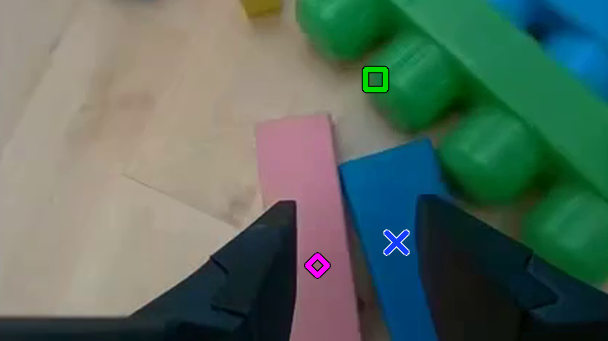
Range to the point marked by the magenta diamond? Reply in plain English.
In camera coordinates, the point marked by the magenta diamond has a depth of 13.9 cm.
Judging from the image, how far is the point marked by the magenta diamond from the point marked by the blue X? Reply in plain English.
distance from the point marked by the magenta diamond to the point marked by the blue X is roughly 2.4 cm
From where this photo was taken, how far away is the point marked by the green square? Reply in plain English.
In this image, the depth of the point marked by the green square is roughly 13.5 cm.
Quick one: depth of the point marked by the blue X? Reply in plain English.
The point marked by the blue X is at a depth of 13.7 cm.
